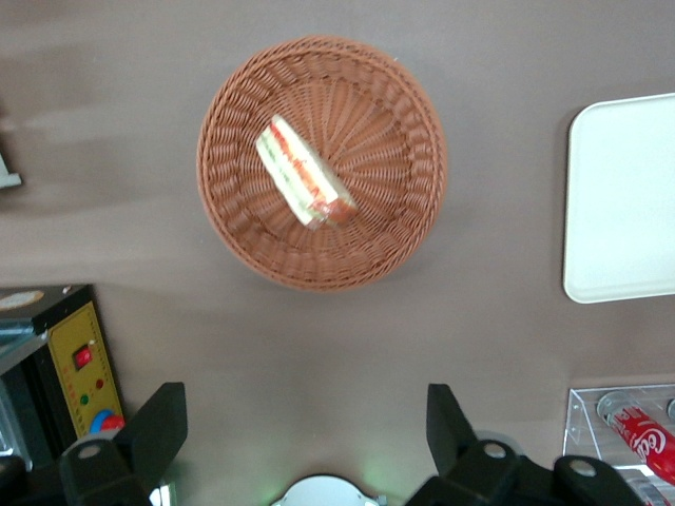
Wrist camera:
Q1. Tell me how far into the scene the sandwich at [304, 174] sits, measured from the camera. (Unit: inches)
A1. about 17.0 inches

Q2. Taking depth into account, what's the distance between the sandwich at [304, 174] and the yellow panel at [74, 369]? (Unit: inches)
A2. about 15.7 inches

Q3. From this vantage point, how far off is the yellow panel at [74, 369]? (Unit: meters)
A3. about 0.530 meters

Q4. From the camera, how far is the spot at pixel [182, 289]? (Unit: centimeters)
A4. about 58.5 centimeters

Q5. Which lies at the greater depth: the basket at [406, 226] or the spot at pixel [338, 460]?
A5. the spot at pixel [338, 460]

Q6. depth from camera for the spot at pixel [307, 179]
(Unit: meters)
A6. about 0.427 meters

